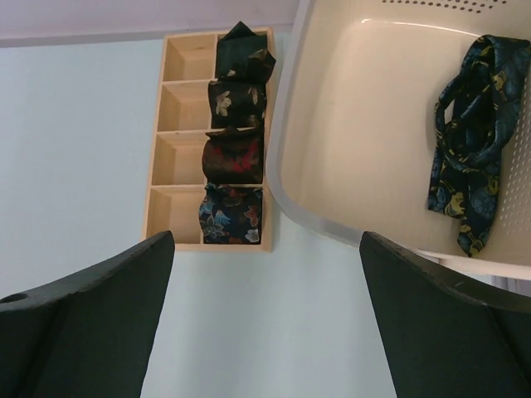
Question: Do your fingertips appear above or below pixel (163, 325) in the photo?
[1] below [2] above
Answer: 2

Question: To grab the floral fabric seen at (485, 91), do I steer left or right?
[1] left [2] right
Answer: 2

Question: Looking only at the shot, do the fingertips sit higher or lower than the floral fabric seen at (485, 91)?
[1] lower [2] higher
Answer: 1

